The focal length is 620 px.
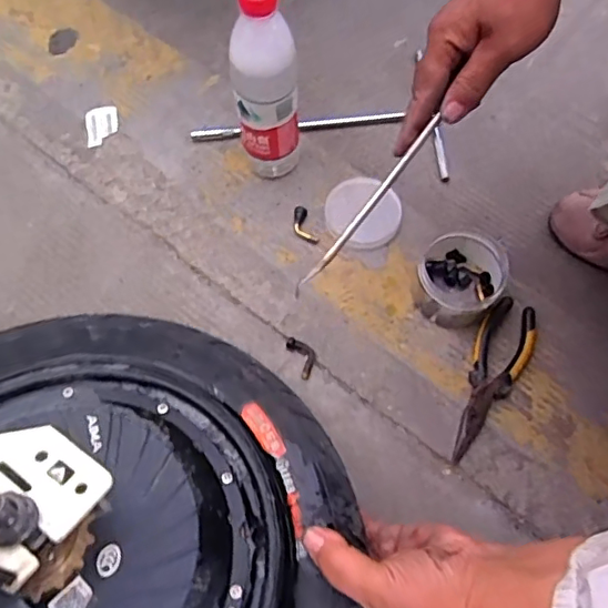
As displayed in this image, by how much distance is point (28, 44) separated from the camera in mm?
761

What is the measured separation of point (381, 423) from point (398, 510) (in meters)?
0.081

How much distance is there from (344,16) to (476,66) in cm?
42.9

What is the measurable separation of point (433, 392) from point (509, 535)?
0.143 meters

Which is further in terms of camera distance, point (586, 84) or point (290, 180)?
point (586, 84)

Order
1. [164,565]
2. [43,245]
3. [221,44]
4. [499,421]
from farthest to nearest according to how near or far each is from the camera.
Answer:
1. [221,44]
2. [43,245]
3. [499,421]
4. [164,565]

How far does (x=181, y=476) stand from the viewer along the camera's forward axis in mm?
379

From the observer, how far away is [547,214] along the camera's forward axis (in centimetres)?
67.4

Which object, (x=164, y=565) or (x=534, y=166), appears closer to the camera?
(x=164, y=565)

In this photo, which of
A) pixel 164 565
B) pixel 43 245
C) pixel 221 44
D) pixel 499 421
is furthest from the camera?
pixel 221 44

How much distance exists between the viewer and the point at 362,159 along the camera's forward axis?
697 millimetres

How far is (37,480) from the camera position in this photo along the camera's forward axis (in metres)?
0.329

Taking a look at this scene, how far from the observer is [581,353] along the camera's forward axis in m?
0.612

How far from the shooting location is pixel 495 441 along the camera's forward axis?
58.3 cm

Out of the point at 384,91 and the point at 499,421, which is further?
the point at 384,91

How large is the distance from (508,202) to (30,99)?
56.8 centimetres

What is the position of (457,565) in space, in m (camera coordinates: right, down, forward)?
(0.090, 0.154, 0.364)

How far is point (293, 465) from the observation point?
41.2 cm

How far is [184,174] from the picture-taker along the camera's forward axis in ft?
2.300

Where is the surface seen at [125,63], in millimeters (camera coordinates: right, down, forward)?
(-218, -294, 755)

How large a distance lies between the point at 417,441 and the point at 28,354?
347mm

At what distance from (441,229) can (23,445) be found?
18.71 inches

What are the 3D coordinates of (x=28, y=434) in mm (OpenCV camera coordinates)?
(-152, 72, 341)
